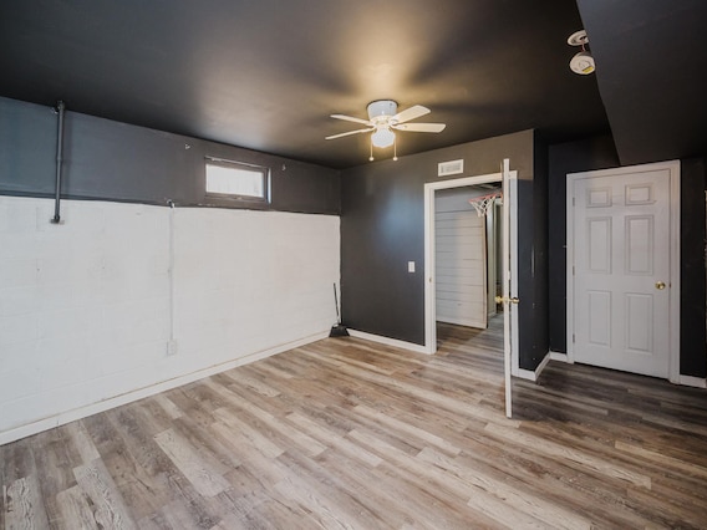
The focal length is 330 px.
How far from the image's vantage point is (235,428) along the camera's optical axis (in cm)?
258

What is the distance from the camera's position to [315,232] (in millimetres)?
4800

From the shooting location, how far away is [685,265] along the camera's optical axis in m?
3.20

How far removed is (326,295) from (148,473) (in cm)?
318

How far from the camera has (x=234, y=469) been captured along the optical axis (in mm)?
2107

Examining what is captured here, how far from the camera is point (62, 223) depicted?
270 centimetres

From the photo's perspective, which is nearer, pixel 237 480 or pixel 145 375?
pixel 237 480

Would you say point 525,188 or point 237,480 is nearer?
point 237,480

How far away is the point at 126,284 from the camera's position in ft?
9.94

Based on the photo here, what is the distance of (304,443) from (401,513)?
881 millimetres

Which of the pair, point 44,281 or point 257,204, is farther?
point 257,204

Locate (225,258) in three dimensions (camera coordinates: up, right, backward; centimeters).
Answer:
(8, -148, -377)

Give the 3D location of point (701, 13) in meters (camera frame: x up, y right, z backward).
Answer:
(0.92, 1.27, -1.20)

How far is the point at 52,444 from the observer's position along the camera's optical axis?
2403 mm

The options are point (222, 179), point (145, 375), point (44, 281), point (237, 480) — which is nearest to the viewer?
point (237, 480)

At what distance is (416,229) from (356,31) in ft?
9.06

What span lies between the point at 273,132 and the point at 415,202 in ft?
6.37

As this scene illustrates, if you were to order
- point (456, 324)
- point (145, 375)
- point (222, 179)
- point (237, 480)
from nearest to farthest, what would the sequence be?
1. point (237, 480)
2. point (145, 375)
3. point (222, 179)
4. point (456, 324)

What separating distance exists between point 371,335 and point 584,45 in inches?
153

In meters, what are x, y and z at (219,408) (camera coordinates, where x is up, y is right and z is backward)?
(-1.28, -1.19, -2.90)

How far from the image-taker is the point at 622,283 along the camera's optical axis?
3.52m

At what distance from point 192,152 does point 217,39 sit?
6.30 ft

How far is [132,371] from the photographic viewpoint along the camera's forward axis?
306 centimetres
